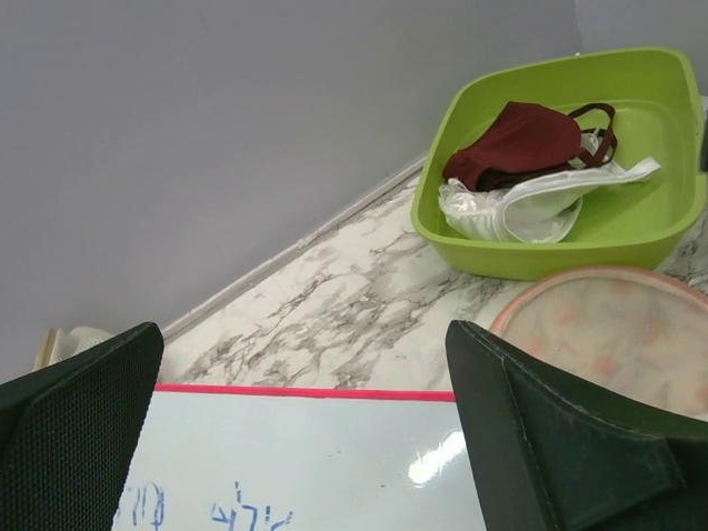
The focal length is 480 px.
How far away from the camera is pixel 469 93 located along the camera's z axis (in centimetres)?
69.9

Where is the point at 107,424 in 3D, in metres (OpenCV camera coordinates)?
(-0.058, 0.037, 0.108)

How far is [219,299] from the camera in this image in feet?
2.26

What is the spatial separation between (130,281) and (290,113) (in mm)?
312

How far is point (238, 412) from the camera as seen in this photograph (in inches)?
13.23

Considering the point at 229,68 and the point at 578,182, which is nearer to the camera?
the point at 578,182

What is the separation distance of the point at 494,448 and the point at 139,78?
55.9cm

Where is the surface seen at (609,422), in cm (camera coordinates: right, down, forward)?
(3.8, 2.3, 7.3)

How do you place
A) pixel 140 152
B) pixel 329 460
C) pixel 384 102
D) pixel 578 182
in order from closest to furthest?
pixel 329 460
pixel 578 182
pixel 140 152
pixel 384 102

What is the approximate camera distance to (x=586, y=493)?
74 millimetres

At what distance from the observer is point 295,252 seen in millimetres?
711

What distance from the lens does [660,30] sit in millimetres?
694

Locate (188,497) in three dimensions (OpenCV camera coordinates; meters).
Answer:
(-0.118, 0.164, 0.332)

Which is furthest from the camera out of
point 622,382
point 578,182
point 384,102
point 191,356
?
point 384,102

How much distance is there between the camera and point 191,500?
0.33 m

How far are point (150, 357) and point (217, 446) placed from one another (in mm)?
226

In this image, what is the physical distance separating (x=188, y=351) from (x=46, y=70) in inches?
14.56

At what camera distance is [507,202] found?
49.4 cm

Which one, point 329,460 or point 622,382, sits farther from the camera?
point 622,382

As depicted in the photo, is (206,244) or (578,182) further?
(206,244)

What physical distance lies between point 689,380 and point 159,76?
23.78 inches

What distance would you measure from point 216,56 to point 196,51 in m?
0.02

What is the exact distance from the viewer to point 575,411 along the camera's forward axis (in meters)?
0.08
